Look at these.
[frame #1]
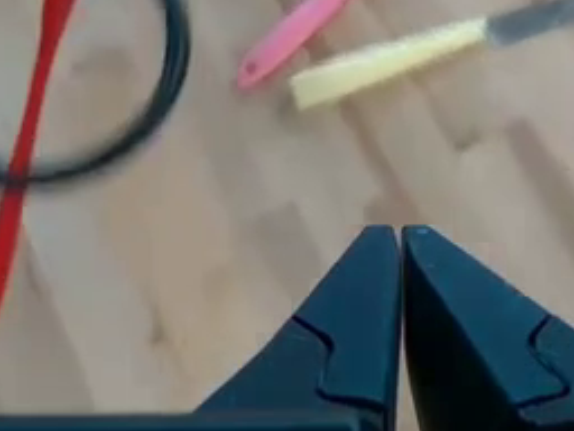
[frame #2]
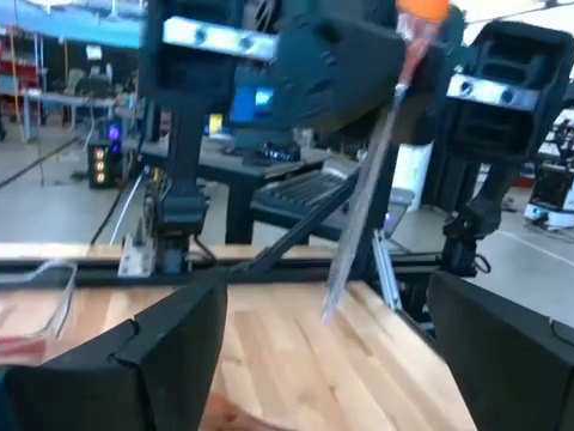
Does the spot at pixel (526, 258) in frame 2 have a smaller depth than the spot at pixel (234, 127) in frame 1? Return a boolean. false
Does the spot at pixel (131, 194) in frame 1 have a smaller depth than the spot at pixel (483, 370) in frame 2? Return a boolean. false
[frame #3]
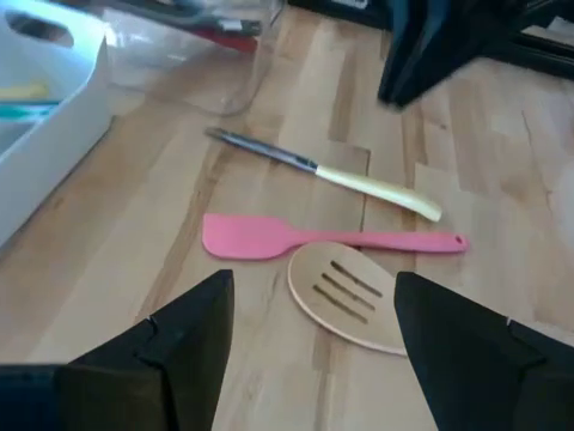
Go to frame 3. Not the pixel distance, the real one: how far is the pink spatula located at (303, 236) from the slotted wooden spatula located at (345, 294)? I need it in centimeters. 5.3 cm
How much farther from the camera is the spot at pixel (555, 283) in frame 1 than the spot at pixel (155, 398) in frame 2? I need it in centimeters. 29.8 cm
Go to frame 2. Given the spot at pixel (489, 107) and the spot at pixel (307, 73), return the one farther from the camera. the spot at pixel (489, 107)
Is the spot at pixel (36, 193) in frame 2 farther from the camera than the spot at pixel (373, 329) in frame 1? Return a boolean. true
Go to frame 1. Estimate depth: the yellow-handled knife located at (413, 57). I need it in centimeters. 38.1 cm
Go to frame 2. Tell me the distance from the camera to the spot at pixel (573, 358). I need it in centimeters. 6.0 cm
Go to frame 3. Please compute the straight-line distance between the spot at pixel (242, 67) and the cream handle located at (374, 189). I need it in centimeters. 21.4 cm
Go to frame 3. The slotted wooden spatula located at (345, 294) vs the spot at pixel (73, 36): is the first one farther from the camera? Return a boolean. false
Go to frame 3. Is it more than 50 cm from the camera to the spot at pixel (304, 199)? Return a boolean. false
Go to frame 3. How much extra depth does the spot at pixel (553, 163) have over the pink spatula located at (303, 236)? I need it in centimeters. 12.6 cm
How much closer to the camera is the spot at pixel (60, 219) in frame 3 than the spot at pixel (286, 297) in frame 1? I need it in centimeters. 11.6 cm
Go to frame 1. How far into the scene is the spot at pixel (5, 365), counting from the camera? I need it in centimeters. 39.5 cm
